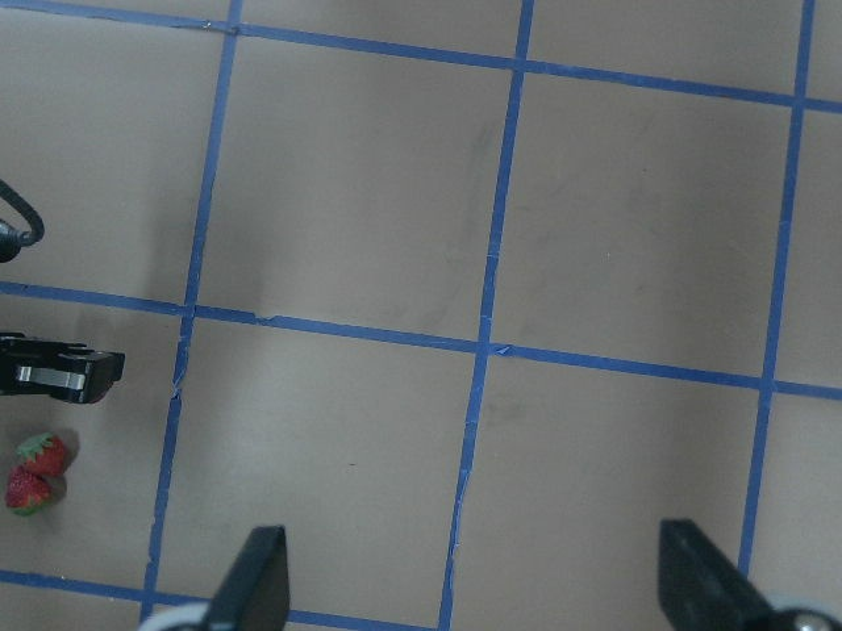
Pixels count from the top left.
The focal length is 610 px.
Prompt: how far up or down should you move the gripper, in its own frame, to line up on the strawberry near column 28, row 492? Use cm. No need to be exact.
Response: 11 down

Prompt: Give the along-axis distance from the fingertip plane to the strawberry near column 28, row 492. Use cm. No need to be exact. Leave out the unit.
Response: 30

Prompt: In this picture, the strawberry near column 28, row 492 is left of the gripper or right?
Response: left

